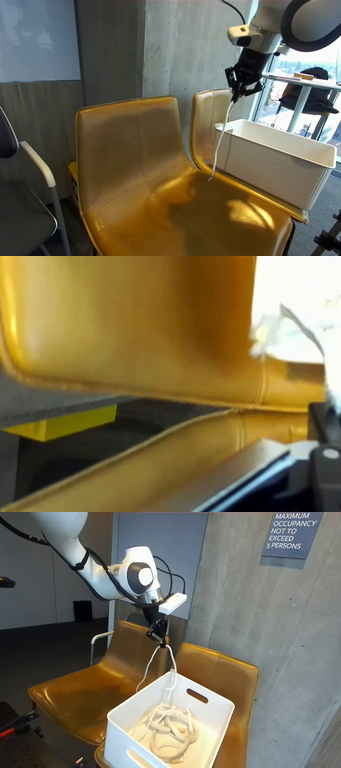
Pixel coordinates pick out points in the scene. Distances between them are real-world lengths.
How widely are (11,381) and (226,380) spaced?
10.07 inches

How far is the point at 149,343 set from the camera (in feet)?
1.055

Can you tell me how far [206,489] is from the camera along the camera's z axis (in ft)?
0.365

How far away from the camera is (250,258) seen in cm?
43.8

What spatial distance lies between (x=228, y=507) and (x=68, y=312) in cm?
19.1

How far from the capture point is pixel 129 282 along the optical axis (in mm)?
312

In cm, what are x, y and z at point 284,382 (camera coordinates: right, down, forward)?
(10.8, -0.2, 43.7)

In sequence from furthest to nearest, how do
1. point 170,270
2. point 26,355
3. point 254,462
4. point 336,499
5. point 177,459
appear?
point 177,459, point 170,270, point 26,355, point 254,462, point 336,499

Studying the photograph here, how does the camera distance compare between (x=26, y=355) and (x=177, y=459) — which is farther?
(x=177, y=459)

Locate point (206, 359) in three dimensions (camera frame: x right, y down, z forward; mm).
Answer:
(29, -20, 377)

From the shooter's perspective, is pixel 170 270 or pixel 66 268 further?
pixel 170 270

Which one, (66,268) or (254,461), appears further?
(66,268)

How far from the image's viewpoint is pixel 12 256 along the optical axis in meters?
0.254

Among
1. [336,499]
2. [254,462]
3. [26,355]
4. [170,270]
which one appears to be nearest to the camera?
[336,499]

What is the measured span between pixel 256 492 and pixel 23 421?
1.658 ft

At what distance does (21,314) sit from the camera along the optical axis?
255mm

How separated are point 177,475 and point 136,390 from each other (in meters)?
0.111

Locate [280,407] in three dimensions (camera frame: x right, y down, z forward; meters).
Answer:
(0.106, 0.022, 0.445)

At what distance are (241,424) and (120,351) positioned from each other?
0.192 m

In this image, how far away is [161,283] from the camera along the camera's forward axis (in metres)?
0.340

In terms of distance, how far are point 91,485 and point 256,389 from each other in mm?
178

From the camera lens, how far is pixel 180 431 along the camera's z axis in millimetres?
411

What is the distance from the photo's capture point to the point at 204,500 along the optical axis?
0.350 feet
